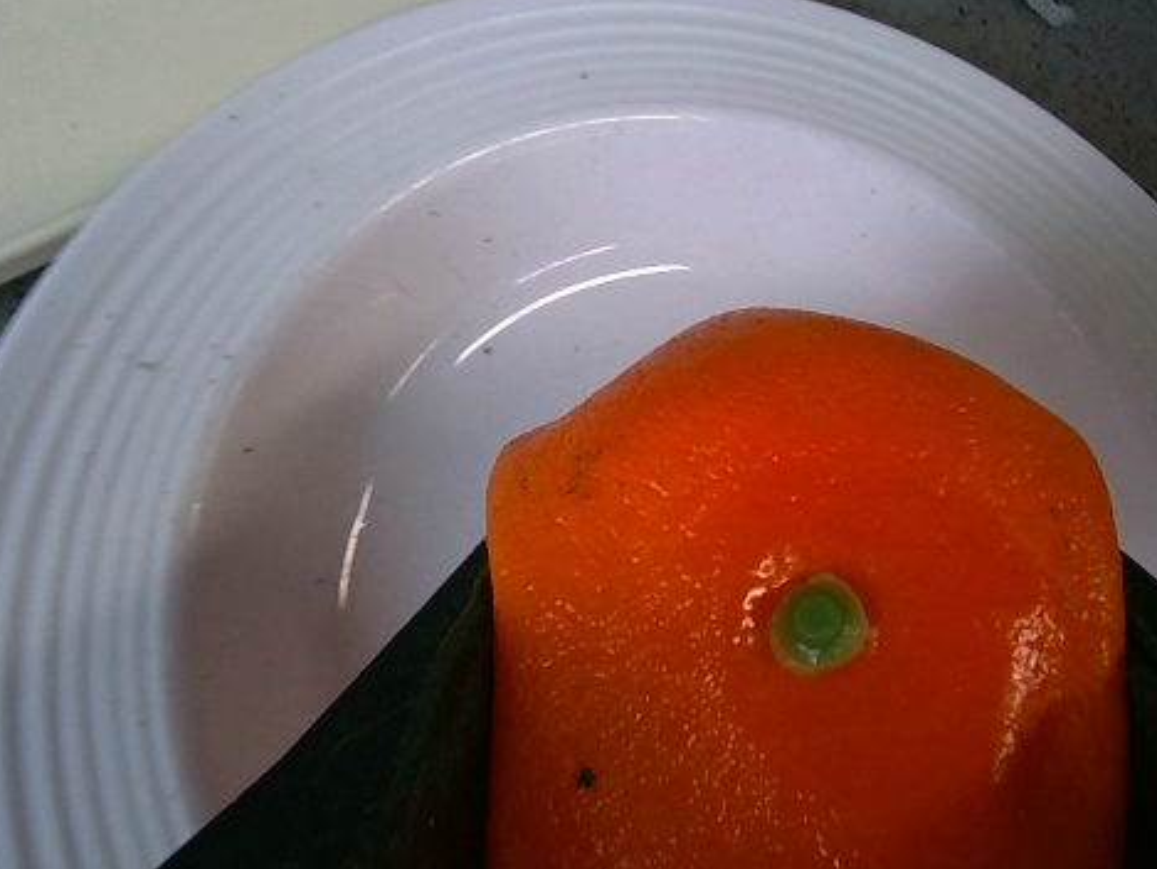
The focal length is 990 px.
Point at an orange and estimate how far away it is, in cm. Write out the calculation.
Location: (827, 470)
Endpoints: (497, 618), (1121, 618)
Size in pixels = 1121 - 497 = 624 px
Physical size ≈ 5.2 cm
Distance from the camera = focal length × physical size / size in pixels = 990 × 5.2 / 624 = 8.2 cm
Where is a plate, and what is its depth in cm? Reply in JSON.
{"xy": [235, 423], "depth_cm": 13.9}
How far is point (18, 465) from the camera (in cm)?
12.5
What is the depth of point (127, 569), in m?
0.12
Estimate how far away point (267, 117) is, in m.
0.15
